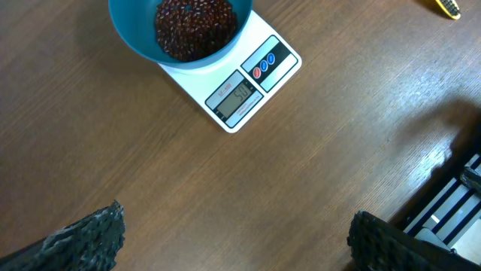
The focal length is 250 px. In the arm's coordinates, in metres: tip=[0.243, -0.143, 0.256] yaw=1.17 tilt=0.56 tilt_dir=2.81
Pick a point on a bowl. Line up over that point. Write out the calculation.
Bowl: at (132, 12)
Spot straight below the gripper: (248, 177)
Gap right in the picture ≈ -0.148 m
Gap up in the picture ≈ 0.211 m
Picture right, in the arm's axes = (cos(yaw), sin(yaw)) = (cos(1.17), sin(1.17)) = (0.390, 0.921)
Picture up, in the arm's axes = (-sin(yaw), cos(yaw)) = (-0.921, 0.390)
Move = gap right · picture right + gap up · picture up = -0.148 · (0.390, 0.921) + 0.211 · (-0.921, 0.390) = (-0.252, -0.054) m
Goal = tip + move = (0.243, -0.143) + (-0.252, -0.054) = (-0.009, -0.197) m
Distance to move = √((-0.252)² + (-0.054)²) = 0.258 m
Lined up before moving (within 0.02 m)? 0.258 ≥ 0.02, so no
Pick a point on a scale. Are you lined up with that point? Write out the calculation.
Scale: at (231, 86)
Spot straight below the gripper: (248, 177)
Gap right in the picture ≈ -0.025 m
Gap up in the picture ≈ 0.132 m
Picture right, in the arm's axes = (cos(yaw), sin(yaw)) = (cos(1.17), sin(1.17)) = (0.390, 0.921)
Picture up, in the arm's axes = (-sin(yaw), cos(yaw)) = (-0.921, 0.390)
Move = gap right · picture right + gap up · picture up = -0.025 · (0.390, 0.921) + 0.132 · (-0.921, 0.390) = (-0.131, 0.028) m
Goal = tip + move = (0.243, -0.143) + (-0.131, 0.028) = (0.112, -0.115) m
Distance to move = √((-0.131)² + 0.028²) = 0.134 m
Lined up (within 0.02 m)? 0.134 ≥ 0.02, so no
